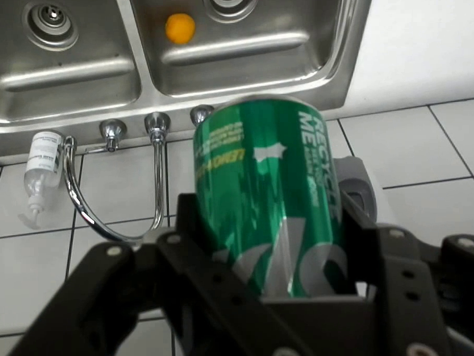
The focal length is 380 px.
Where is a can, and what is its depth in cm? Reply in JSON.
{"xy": [265, 181], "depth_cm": 13.1}
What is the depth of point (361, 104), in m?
0.854
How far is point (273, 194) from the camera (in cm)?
12.9
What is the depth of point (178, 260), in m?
0.106
